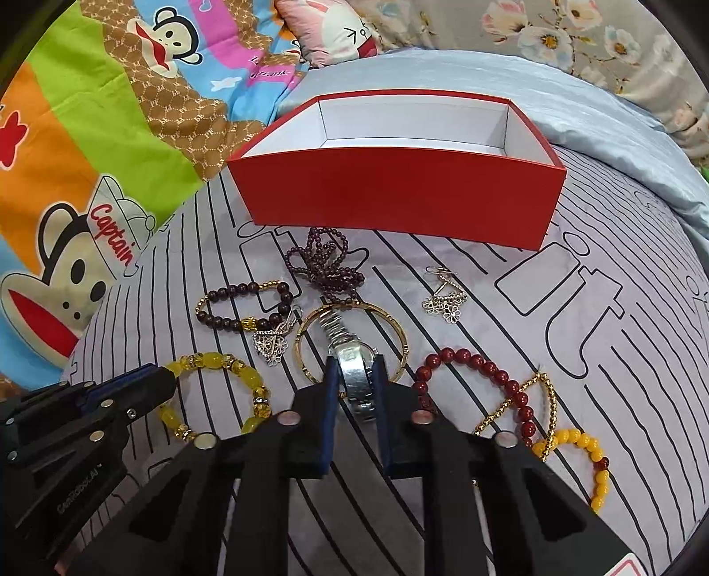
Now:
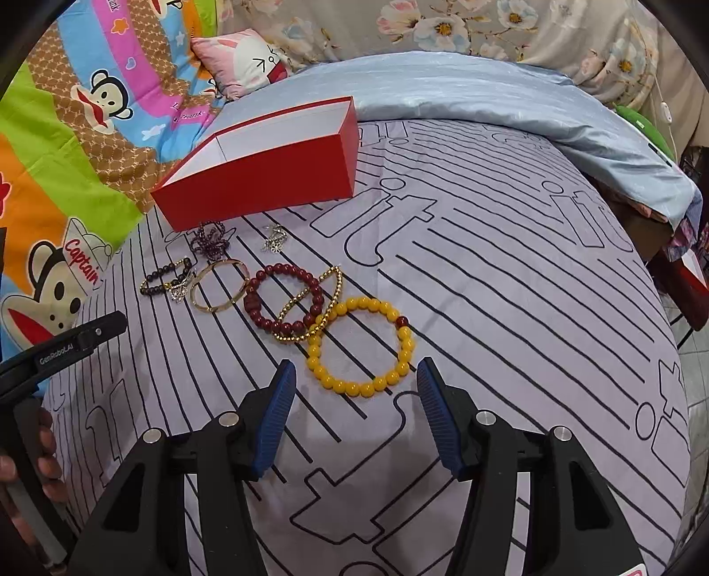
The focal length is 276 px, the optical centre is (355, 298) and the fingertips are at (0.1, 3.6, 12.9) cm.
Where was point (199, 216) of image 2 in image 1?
[296, 211]
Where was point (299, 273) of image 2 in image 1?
[491, 370]
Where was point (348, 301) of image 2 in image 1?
[560, 433]
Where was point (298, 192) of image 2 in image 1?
[467, 222]
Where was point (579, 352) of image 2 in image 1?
out of view
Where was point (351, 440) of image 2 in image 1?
out of view
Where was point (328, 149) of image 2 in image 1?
[538, 182]
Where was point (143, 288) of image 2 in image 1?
[202, 312]
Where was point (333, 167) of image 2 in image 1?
[535, 206]
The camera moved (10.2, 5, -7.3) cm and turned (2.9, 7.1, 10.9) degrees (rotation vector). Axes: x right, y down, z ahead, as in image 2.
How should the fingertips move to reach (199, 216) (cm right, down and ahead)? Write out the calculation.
In image 1: (296, 211)
Lens distortion: too large to triangulate
Estimated depth ~ 26.3 cm
Right of the camera ~ -17.5 cm
Down from the camera ~ -9.2 cm
Offset = (right, down, depth) - fingertips = (-17.5, -9.2, 26.3) - (0.1, 3.6, 12.9) = (-17.6, -12.8, 13.4) cm
Between the fingers? no
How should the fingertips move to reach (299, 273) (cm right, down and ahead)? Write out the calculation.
In image 1: (491, 370)
Lens distortion: too large to triangulate
Estimated depth ~ 19.5 cm
Right of the camera = (x - centre x) * depth / focal length = (299 - 355) * 19.5 / 276 = -4.0 cm
Down from the camera = (y - centre y) * depth / focal length = (273 - 298) * 19.5 / 276 = -1.8 cm
Offset = (right, down, depth) - fingertips = (-4.0, -1.8, 19.5) - (0.1, 3.6, 12.9) = (-4.1, -5.4, 6.6) cm
Between the fingers? no
